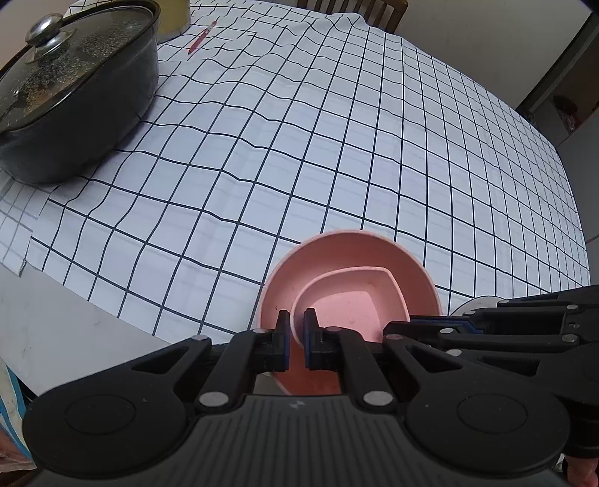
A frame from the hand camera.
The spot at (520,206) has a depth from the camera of 13.6 inches.
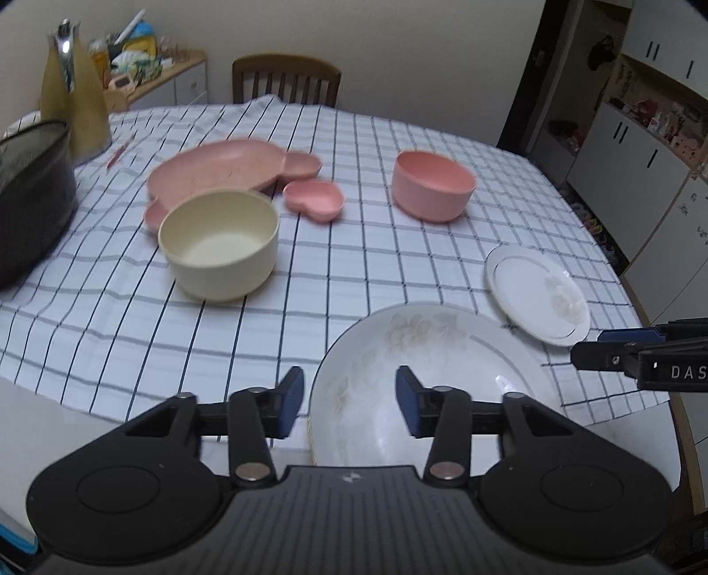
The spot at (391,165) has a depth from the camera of 20.2 inches.
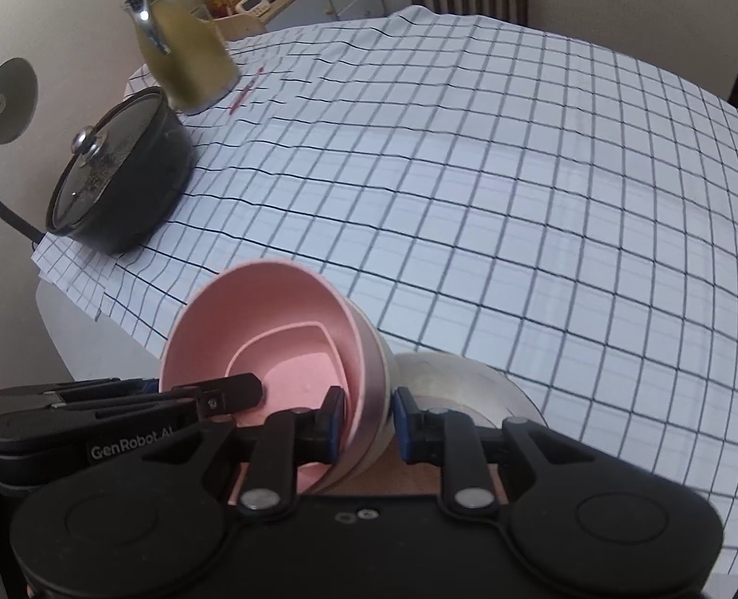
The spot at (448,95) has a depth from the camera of 16.0 inches.
